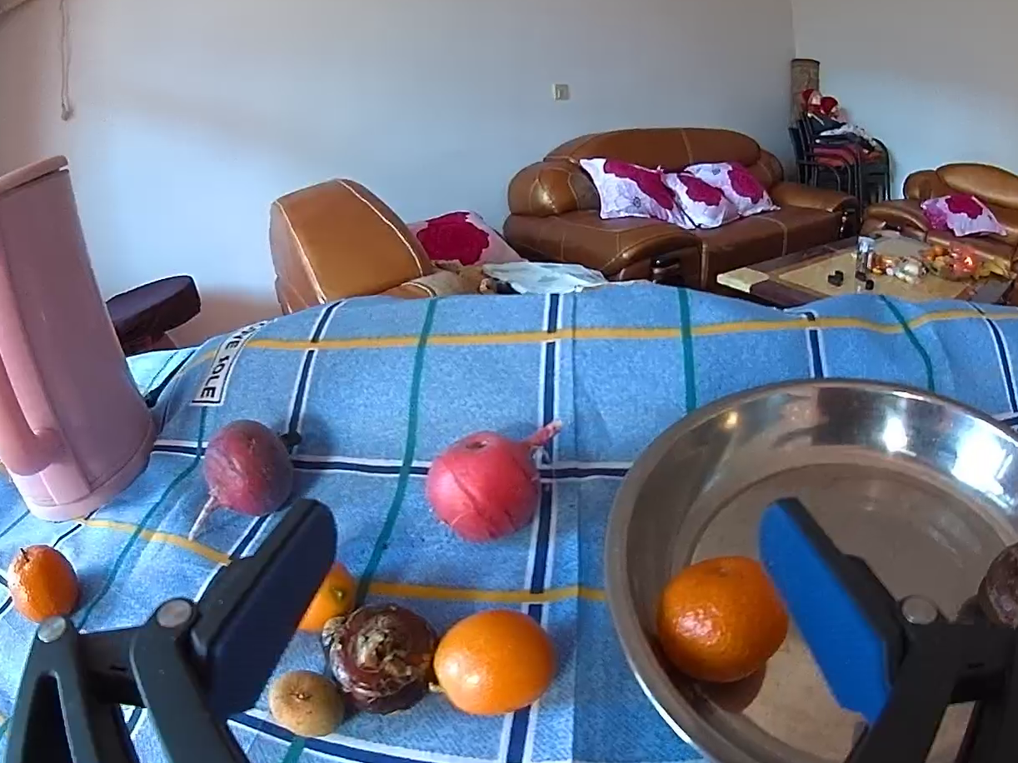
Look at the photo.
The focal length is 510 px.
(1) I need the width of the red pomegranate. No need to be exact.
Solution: 0.05 metres
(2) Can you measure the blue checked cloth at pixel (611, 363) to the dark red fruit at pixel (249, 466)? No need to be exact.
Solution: 0.20 metres
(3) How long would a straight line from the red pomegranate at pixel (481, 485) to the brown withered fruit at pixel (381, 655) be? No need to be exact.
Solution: 0.08 metres
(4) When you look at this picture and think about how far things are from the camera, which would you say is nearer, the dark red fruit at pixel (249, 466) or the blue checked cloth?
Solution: the dark red fruit
